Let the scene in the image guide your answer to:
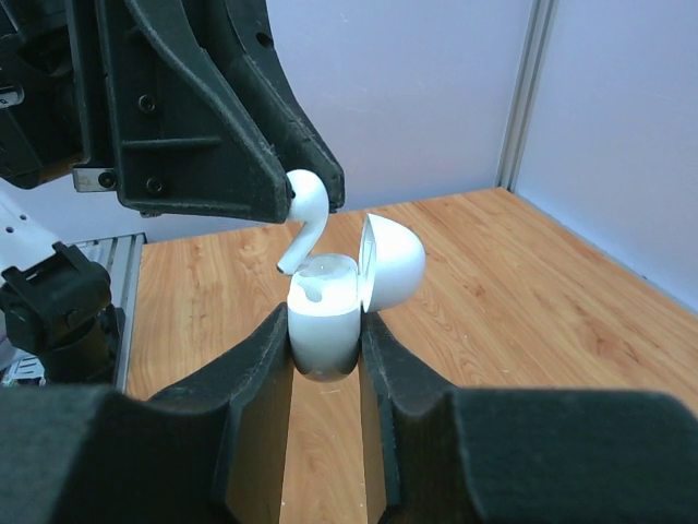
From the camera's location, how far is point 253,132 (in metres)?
0.127

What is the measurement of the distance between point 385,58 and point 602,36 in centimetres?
33.7

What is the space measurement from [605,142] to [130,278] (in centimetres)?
77.5

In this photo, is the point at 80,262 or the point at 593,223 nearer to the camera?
the point at 80,262

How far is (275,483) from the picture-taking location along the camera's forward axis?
10.2 centimetres

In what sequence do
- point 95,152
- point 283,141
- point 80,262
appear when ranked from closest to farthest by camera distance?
1. point 283,141
2. point 95,152
3. point 80,262

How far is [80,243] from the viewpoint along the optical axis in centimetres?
70.8

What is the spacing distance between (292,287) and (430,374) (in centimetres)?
5.0

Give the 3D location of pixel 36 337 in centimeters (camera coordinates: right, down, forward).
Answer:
(-28.4, 7.2, 38.6)

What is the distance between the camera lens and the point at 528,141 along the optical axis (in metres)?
0.846

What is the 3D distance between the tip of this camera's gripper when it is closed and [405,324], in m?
0.411

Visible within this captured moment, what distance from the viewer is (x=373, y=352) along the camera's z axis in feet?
0.331

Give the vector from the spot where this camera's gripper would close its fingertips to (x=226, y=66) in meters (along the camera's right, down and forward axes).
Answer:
(-0.038, -0.091, 0.008)

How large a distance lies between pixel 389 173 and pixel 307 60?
0.260 m

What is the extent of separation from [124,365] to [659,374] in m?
0.613

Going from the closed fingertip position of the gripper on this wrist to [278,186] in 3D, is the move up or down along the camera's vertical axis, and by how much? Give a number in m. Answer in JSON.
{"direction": "up", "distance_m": 0.040}

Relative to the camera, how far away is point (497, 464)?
31mm

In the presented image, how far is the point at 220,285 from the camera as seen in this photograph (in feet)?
2.025

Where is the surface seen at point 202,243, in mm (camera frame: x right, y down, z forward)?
(-241, -26, 713)

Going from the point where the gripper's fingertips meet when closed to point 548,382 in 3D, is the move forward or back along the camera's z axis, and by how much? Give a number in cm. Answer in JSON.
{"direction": "forward", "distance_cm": 31.9}

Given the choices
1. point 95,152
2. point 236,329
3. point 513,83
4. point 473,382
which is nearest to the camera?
point 95,152

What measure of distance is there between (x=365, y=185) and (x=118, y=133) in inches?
27.05

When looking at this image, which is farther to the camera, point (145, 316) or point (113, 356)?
point (145, 316)

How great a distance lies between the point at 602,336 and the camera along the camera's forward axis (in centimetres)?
52.6

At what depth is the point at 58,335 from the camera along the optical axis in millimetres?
391

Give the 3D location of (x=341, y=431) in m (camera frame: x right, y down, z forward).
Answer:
(-0.004, 0.170, 0.419)

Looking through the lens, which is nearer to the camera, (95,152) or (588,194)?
(95,152)
